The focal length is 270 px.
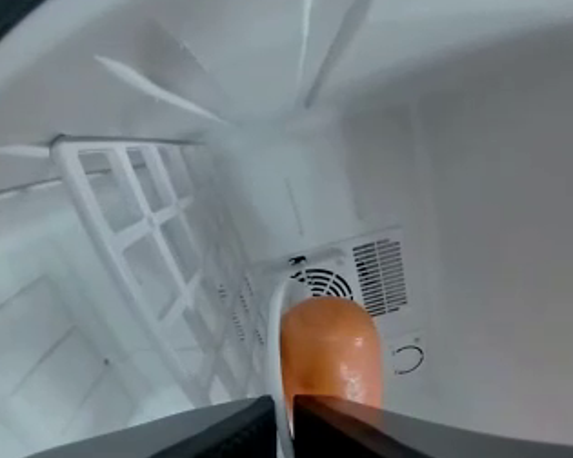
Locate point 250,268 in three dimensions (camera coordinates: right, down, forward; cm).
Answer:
(-3.5, 3.8, 26.3)

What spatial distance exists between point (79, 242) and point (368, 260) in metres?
0.304

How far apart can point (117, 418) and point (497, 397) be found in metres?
0.397

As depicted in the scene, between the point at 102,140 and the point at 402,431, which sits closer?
the point at 402,431

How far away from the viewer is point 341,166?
0.803 ft

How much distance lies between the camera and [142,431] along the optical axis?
0.213 ft

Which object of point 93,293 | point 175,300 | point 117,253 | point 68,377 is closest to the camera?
point 117,253

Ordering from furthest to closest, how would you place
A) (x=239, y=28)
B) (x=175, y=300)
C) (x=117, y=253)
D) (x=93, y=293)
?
1. (x=93, y=293)
2. (x=175, y=300)
3. (x=117, y=253)
4. (x=239, y=28)

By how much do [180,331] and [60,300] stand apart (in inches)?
5.36

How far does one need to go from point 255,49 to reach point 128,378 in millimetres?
372

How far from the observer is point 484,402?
0.647 feet

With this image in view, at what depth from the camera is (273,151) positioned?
24.2 cm

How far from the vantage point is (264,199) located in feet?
0.832

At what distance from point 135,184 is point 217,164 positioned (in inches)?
5.78

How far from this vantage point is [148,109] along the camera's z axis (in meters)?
0.083

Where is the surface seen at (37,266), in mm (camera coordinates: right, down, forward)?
(-251, 31, 219)

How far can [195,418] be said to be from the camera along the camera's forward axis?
77 millimetres

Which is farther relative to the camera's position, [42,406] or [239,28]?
[42,406]

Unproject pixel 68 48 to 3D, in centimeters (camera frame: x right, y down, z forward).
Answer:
(-3.7, -3.3, 3.7)

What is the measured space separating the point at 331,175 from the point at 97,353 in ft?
1.056

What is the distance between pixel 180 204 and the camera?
144 mm

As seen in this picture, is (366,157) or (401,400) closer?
(366,157)

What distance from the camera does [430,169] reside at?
23.7 cm
